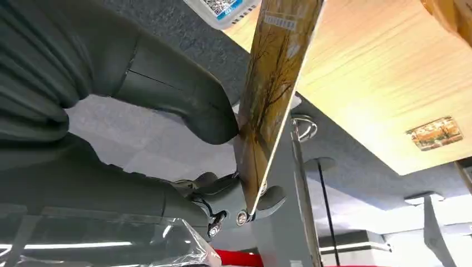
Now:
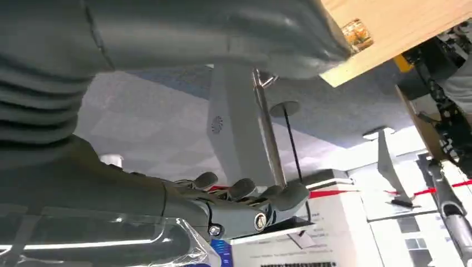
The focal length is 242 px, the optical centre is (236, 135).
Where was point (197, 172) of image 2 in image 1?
hidden
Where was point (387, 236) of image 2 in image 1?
out of view
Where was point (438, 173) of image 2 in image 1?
out of view
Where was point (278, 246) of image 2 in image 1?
out of view
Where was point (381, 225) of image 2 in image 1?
out of view
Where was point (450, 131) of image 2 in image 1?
out of view
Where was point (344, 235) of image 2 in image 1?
out of view
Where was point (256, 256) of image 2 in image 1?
out of view
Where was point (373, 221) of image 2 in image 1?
out of view
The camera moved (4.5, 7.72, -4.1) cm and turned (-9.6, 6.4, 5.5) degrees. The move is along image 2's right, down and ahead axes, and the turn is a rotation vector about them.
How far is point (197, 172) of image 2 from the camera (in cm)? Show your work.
In image 1: hidden, so can't triangulate
Depth ≈ 378.8 cm
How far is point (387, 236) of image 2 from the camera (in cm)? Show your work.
In image 1: out of view, so can't triangulate
Depth ≈ 491.4 cm
